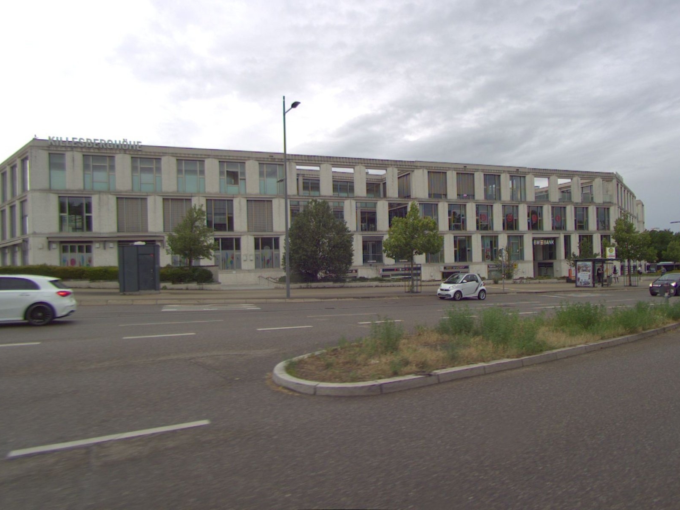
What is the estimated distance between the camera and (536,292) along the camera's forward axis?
27062 millimetres

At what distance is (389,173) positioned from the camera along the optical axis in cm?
5120

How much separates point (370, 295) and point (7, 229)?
4358 centimetres

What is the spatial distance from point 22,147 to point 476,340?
1904 inches

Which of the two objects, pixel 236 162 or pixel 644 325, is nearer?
pixel 644 325

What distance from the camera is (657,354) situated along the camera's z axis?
270 inches

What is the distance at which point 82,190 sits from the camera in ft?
135

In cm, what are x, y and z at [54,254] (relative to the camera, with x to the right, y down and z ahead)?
(-2701, -4, 4017)

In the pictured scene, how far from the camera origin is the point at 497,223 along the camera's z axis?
56035 millimetres

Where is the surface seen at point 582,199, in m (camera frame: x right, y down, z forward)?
(35.71, -7.82, 60.84)

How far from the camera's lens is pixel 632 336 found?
8.45m

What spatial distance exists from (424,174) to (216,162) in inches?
985

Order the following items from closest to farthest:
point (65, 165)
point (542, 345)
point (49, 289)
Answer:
point (542, 345) → point (49, 289) → point (65, 165)

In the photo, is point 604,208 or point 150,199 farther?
point 604,208

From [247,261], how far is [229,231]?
3648 mm

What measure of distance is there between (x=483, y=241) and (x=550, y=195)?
13.0 m

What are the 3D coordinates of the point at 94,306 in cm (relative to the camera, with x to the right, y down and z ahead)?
(-748, 151, 1288)

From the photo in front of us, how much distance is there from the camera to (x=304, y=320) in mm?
11905

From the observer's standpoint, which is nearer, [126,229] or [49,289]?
[49,289]

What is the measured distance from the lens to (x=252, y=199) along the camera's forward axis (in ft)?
152

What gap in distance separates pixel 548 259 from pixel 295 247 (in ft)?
139

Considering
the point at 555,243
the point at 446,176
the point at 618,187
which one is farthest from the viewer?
the point at 618,187

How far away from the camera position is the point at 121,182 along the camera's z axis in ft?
138
